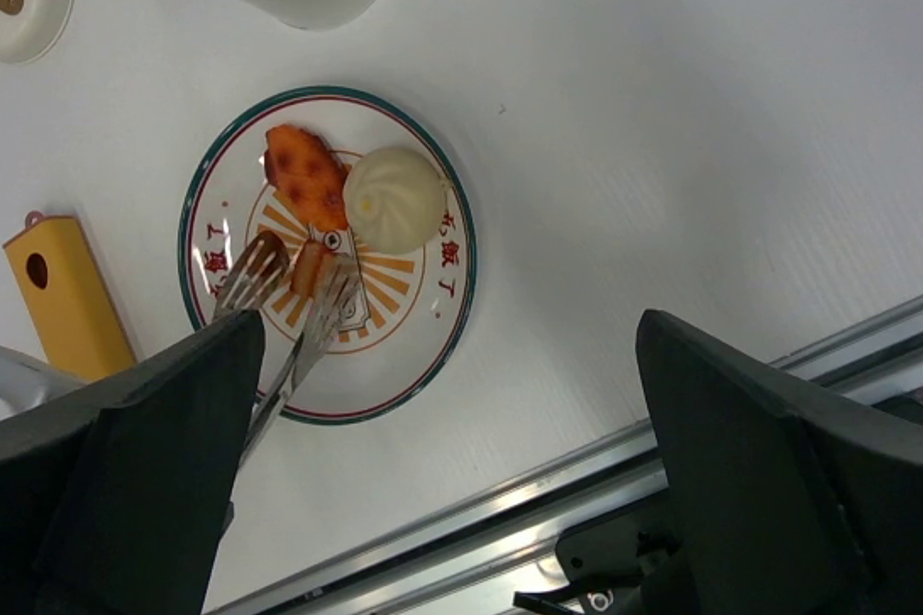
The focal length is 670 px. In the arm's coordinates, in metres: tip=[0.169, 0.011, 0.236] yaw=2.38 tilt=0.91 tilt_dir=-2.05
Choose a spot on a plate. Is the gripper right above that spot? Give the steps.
Plate: at (402, 331)
Spot straight below the gripper: (592, 273)
Gap right in the picture ≈ -0.110 m
Gap up in the picture ≈ -0.034 m
Picture right, in the arm's axes = (cos(yaw), sin(yaw)) = (cos(2.38), sin(2.38)) = (-0.724, 0.690)
Picture up, in the arm's axes = (-sin(yaw), cos(yaw)) = (-0.690, -0.724)
Move = gap right × picture right + gap up × picture up = -0.110 × (-0.724, 0.690) + (-0.034) × (-0.690, -0.724) = (0.103, -0.051) m
Goal = tip + move = (0.169, 0.011) + (0.103, -0.051) = (0.272, -0.040) m
Length of the move = √(0.103² + (-0.051)²) = 0.115 m
Lined up (within 0.02 m)? 0.115 ≥ 0.02, so no
